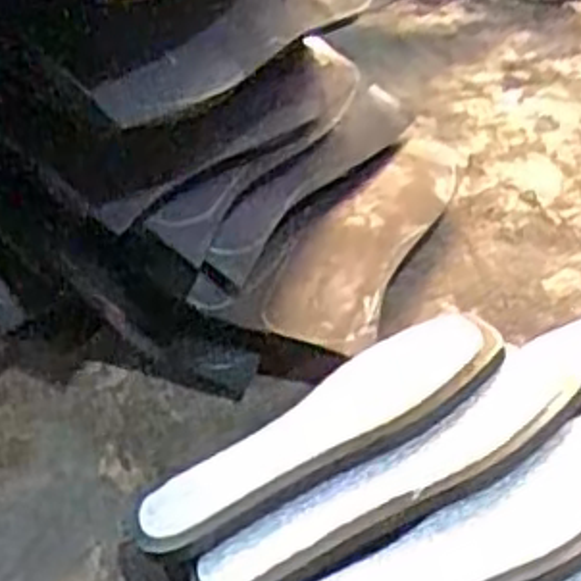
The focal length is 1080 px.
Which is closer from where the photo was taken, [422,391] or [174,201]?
[422,391]

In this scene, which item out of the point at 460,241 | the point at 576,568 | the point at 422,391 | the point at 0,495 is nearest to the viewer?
the point at 576,568

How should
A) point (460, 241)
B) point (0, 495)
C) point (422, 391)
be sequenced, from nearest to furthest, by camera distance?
point (422, 391)
point (0, 495)
point (460, 241)

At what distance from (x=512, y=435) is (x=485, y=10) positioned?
725 mm

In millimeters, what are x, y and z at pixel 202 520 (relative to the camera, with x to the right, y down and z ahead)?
(-47, 124, 579)

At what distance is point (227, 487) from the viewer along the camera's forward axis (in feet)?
1.93

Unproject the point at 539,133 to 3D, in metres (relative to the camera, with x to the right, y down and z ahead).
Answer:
(0.220, -0.138, 0.942)

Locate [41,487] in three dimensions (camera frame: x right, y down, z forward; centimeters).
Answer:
(-14.9, 11.9, 65.1)

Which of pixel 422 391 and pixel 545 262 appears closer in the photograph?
pixel 422 391

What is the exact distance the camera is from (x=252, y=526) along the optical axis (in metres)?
0.57

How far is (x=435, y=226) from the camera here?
80.6cm

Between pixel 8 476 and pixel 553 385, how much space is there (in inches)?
13.06

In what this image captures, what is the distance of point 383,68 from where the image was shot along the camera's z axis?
41.92 inches

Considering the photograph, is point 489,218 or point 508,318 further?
point 489,218

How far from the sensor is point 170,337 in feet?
2.49

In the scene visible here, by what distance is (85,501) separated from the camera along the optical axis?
0.64 meters

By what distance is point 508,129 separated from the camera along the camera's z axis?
957 millimetres

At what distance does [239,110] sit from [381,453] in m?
0.29

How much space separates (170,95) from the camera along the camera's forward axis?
649 millimetres

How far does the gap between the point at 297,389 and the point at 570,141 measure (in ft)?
1.31

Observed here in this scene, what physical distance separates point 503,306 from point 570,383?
0.17 meters

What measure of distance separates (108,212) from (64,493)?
7.39 inches

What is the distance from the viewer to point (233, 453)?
603mm
